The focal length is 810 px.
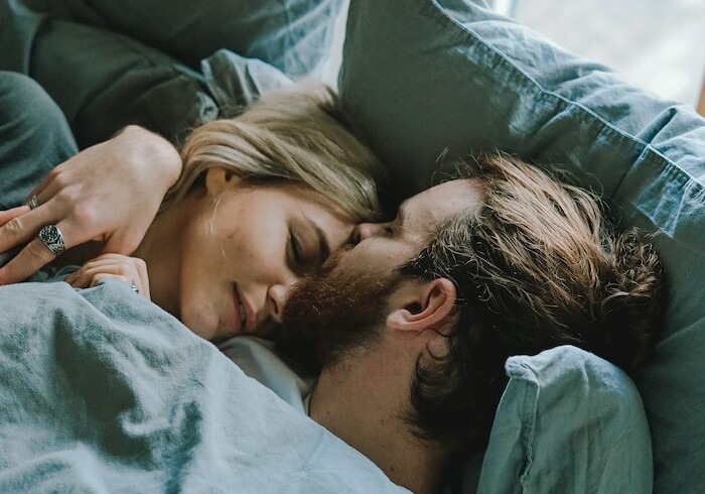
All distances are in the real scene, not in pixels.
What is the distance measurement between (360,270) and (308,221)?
0.16m

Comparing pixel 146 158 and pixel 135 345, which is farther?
pixel 146 158

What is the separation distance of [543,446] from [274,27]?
92 centimetres

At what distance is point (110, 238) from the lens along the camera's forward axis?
107cm

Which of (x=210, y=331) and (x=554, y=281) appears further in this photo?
(x=210, y=331)

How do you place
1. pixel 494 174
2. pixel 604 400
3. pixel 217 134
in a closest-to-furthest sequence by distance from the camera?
pixel 604 400
pixel 494 174
pixel 217 134

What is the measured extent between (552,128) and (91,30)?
0.85 meters

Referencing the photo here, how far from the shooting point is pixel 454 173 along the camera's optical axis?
111 centimetres

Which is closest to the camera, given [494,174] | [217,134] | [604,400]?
[604,400]

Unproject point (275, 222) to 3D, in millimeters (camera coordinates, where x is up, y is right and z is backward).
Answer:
(34, -106, -1111)

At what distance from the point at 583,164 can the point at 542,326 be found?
0.24 meters

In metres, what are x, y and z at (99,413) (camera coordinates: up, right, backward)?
(-0.16, -0.24, -0.77)

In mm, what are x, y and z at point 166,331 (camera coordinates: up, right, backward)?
(-88, -194, -844)

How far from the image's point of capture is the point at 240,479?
2.43 feet

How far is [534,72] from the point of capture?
1076 mm

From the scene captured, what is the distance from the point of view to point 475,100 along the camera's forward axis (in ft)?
3.58

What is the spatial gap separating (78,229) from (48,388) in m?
0.30

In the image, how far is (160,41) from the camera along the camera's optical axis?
1.44 meters

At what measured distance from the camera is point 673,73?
6.09ft

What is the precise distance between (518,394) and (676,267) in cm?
24

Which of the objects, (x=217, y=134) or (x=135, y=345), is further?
(x=217, y=134)

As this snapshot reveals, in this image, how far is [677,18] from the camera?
5.99ft

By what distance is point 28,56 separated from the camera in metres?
1.39
